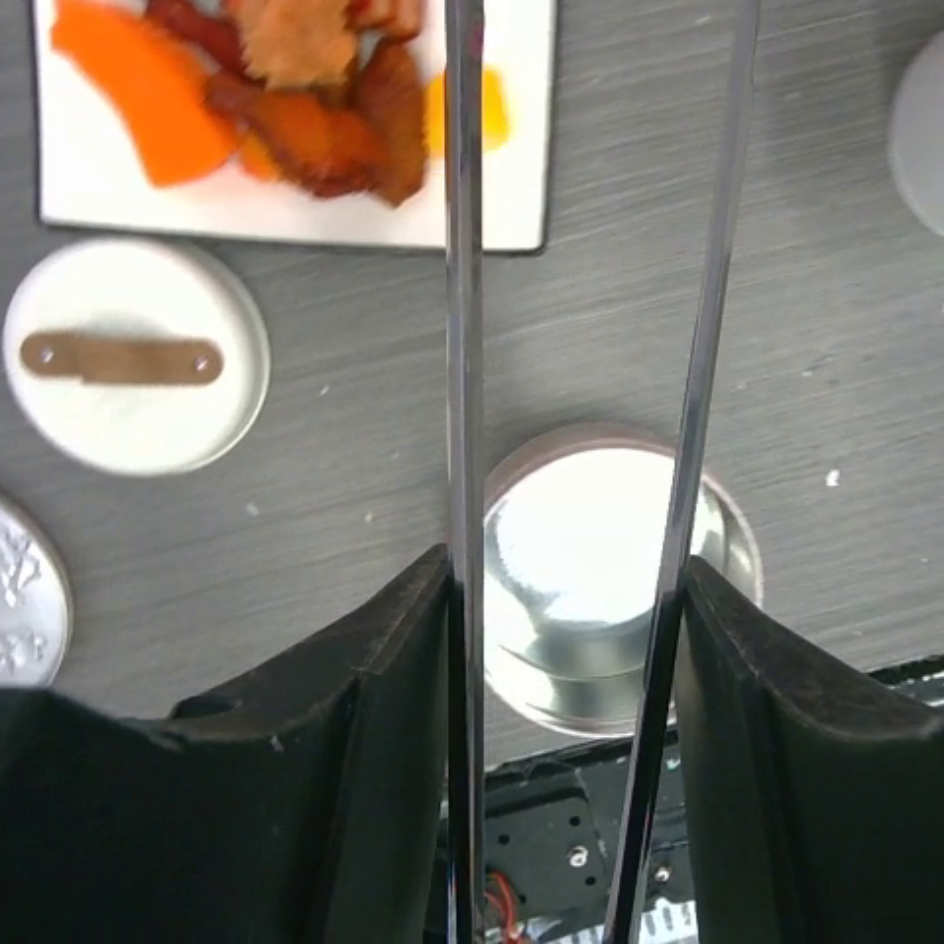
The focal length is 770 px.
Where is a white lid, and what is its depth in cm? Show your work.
Position in the image: (142, 290)
Edge pixels: (135, 240), (135, 474)
Span in pixels = 474 − 240 = 234 px
Real span ≈ 10.2 cm
Depth = focal length × real span ÷ span in pixels = 770 × 10.2 ÷ 234 = 33.6 cm
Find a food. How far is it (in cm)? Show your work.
Position in the image: (132, 59)
Edge pixels: (113, 103), (186, 50)
Span in pixels = √((186 − 113)² + (103 − 50)²) = 90 px
Real span ≈ 3.7 cm
Depth = focal length × real span ÷ span in pixels = 770 × 3.7 ÷ 90 = 31.7 cm
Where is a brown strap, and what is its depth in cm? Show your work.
Position in the image: (176, 362)
Edge pixels: (22, 355), (222, 365)
Span in pixels = √((222 − 22)² + (365 − 355)²) = 200 px
Real span ≈ 8.3 cm
Depth = focal length × real span ÷ span in pixels = 770 × 8.3 ÷ 200 = 32.0 cm
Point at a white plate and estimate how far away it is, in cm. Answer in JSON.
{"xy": [93, 185], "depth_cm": 32.0}
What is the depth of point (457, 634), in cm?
13.2
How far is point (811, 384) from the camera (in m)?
0.392
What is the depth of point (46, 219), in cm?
31.6
